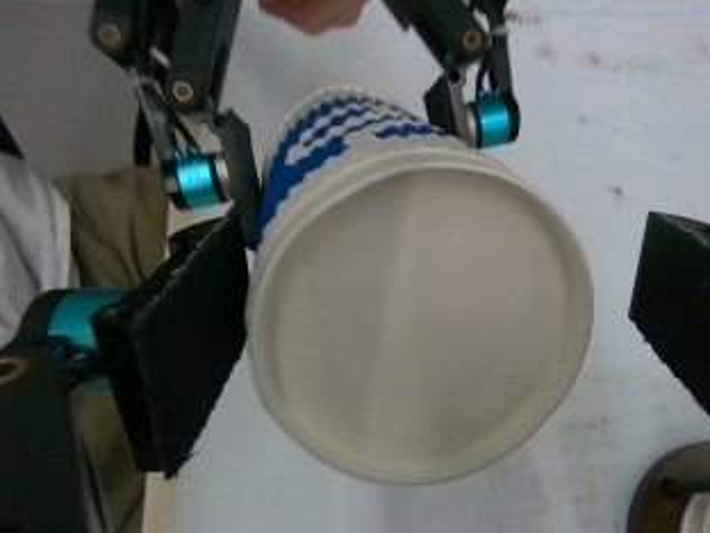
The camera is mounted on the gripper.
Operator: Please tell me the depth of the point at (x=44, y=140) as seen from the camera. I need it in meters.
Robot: 1.069 meters
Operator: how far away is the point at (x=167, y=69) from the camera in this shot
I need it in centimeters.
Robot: 13.6 centimeters
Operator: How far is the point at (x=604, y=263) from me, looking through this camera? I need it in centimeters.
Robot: 27.8 centimeters
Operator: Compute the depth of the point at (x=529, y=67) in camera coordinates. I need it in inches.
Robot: 13.7 inches
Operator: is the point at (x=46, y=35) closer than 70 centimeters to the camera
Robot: nope
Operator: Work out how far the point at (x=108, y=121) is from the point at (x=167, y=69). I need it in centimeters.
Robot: 108.8 centimeters
